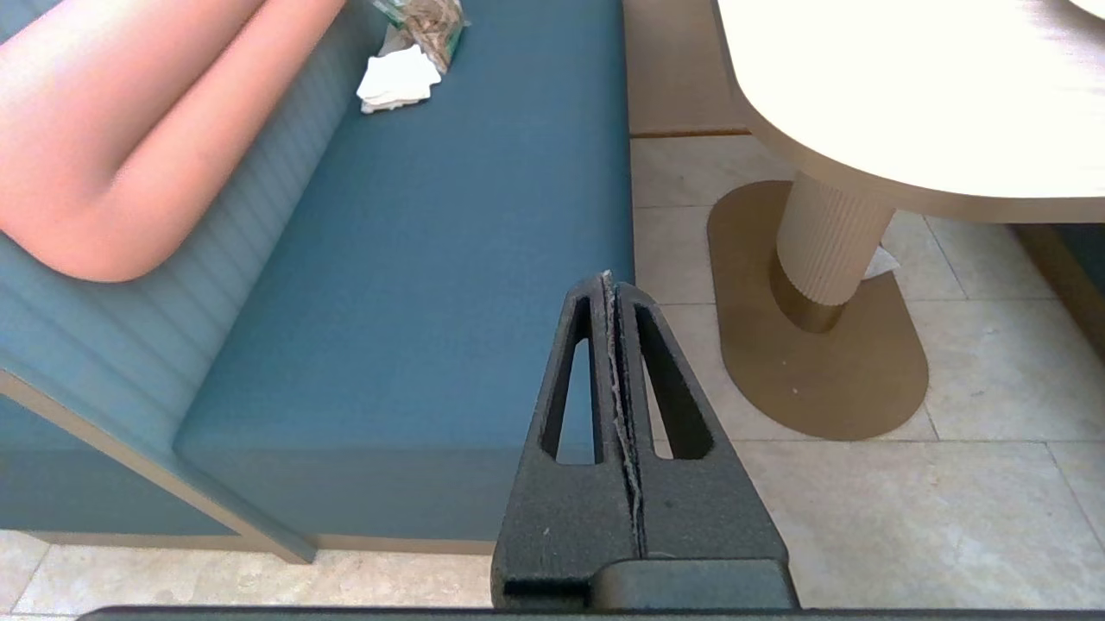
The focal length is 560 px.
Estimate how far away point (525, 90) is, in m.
0.942
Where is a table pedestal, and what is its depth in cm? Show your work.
Pixel: (823, 354)
Endpoints: (719, 329), (900, 292)
Apparent span = sqrt((900 - 719)**2 + (329 - 292)**2) = 185 px
Physical span ~ 38.5 cm
Distance from the camera = focal length * physical span / apparent span = 560 * 38.5 / 185 = 116.5 cm
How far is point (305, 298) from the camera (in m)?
0.691
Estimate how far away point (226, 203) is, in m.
0.678
